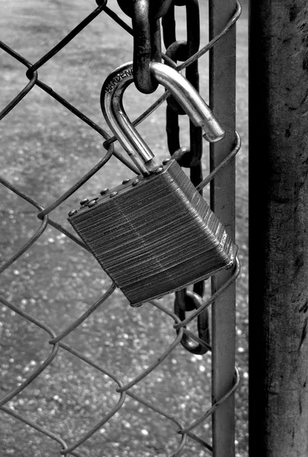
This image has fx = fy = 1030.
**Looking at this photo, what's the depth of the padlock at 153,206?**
Close to 0.360 metres.

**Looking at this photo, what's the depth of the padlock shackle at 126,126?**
Close to 0.359 metres.

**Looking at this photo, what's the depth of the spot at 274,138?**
Close to 0.390 metres.

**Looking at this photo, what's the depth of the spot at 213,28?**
Close to 0.382 metres.

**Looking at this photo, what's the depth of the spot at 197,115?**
Close to 0.332 metres.

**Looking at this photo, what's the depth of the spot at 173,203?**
Close to 0.359 metres.

